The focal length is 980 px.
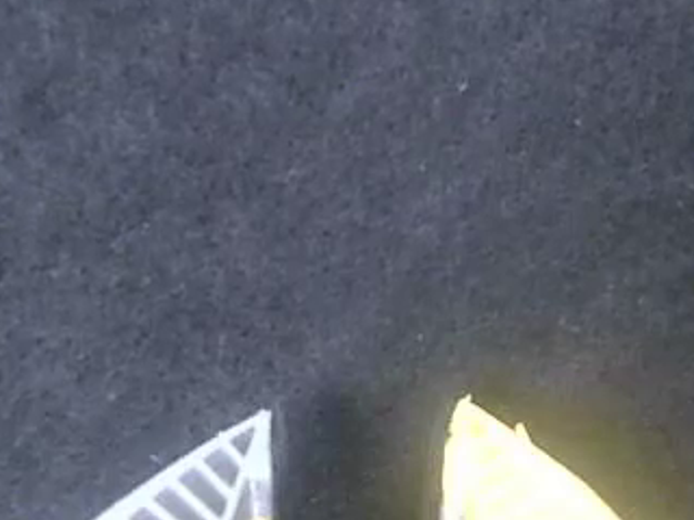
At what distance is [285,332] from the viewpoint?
13.2 cm

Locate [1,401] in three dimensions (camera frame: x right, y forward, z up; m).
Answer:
(-0.045, 0.130, -0.019)

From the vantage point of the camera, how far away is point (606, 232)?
0.14 metres

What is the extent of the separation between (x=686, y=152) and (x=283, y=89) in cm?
5.6

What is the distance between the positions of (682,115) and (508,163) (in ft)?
0.08

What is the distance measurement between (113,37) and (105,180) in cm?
1.9

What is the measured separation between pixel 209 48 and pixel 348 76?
0.061 ft

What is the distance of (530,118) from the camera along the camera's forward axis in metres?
0.14

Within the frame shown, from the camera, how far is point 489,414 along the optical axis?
134 millimetres

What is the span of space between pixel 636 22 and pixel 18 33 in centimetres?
8.2

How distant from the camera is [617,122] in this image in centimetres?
13.6

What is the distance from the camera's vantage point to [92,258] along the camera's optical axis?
0.428 feet

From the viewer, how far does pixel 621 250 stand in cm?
13.6

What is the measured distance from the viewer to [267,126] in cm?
13.2

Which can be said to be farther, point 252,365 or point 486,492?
point 252,365

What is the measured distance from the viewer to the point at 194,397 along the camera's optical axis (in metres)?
0.13

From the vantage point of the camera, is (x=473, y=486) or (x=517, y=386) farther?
(x=517, y=386)

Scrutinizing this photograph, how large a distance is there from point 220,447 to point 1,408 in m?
0.03

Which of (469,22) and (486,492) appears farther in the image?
(469,22)

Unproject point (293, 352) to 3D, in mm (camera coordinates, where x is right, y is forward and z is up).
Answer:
(-7, 132, -12)

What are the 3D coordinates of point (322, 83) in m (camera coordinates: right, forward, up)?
(-0.003, 0.133, 0.024)
